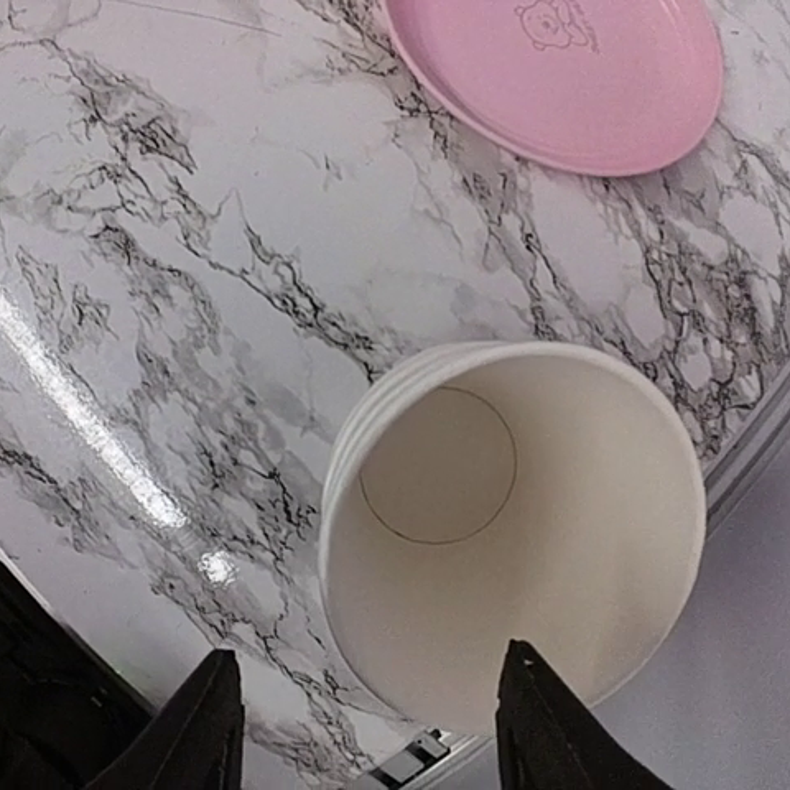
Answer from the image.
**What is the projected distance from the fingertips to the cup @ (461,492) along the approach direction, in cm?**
Approx. 14.0 cm.

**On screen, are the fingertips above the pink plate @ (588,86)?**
No.

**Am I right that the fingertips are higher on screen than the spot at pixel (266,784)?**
Yes.

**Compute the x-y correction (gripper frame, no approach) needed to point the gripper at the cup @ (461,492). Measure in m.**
The in-plane displacement from the gripper axis to the cup @ (461,492) amounts to 0.042 m to the right and 0.060 m down.

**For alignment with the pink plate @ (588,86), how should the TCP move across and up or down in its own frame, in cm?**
To line the gripper up with the pink plate @ (588,86) in its own frame, it should move 12.1 cm to the right and 12.2 cm up.

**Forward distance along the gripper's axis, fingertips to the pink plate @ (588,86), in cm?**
24.3 cm from the fingertips.

